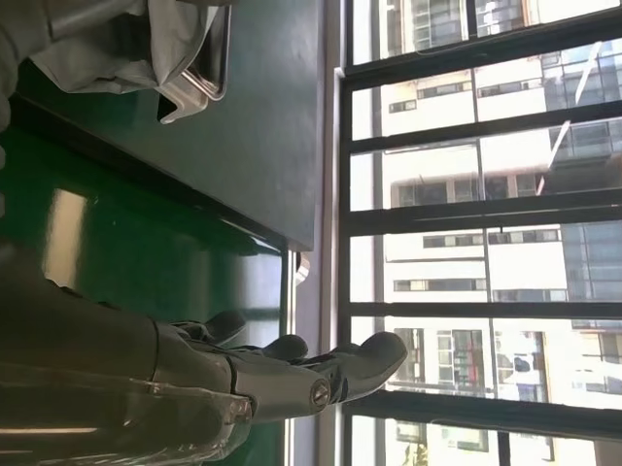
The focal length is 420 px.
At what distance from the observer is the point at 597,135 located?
1.607m

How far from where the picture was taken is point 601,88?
5.270 ft

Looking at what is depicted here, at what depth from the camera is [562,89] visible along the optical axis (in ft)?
5.412

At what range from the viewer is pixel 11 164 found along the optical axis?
264 millimetres

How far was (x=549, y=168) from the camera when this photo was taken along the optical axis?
1650mm

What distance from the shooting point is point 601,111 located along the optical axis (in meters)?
1.603

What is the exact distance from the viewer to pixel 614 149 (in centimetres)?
158.5

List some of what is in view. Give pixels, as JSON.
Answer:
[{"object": "package", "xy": [123, 33]}]
